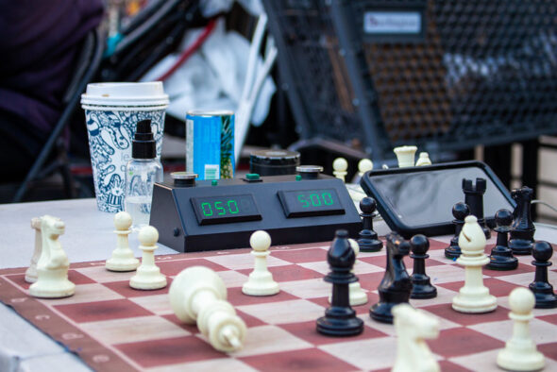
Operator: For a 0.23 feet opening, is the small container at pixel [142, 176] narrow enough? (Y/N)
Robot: Y
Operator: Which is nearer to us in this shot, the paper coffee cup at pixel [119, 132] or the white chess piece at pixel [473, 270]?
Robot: the white chess piece
